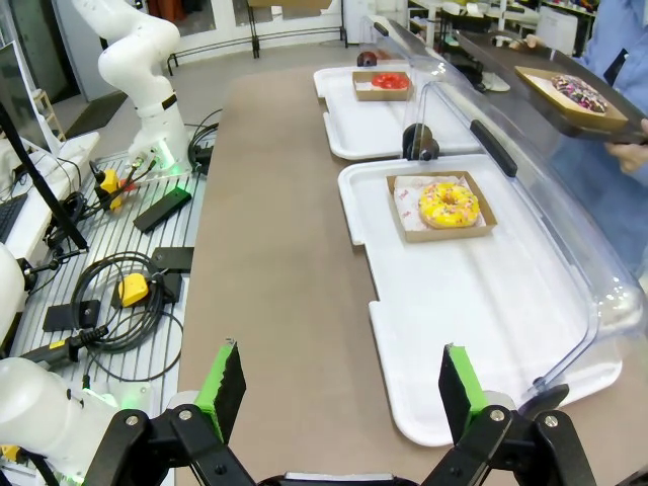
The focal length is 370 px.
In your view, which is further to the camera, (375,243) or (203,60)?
(203,60)

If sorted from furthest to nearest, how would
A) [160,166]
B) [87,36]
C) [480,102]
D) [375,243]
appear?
[87,36] → [160,166] → [375,243] → [480,102]

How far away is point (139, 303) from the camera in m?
0.646

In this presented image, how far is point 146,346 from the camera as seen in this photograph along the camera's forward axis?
598mm

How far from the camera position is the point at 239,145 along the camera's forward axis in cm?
74.5

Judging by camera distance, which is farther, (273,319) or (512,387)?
(273,319)

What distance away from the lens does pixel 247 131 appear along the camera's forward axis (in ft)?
2.575

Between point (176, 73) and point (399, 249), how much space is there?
13.582 feet

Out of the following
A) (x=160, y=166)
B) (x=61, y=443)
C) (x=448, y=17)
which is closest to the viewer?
(x=61, y=443)

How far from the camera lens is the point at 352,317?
1.476 feet

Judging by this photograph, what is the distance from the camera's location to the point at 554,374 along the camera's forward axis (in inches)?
10.81

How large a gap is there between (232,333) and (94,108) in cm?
414.8

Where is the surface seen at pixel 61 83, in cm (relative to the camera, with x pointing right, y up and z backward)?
(-346.9, 220.9, -357.0)

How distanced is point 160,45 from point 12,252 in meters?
0.654

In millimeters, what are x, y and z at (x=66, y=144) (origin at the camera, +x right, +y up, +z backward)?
(-905, 375, -1022)

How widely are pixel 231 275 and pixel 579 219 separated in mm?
435

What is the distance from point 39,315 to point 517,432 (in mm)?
894

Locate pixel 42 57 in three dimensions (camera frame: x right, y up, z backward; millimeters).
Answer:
(-3467, 2380, -3050)

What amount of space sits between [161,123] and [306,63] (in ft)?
9.779

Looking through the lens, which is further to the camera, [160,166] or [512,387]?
[160,166]

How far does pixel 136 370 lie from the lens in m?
0.565

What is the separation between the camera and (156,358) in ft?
1.906

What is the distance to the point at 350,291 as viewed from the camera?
0.476 metres
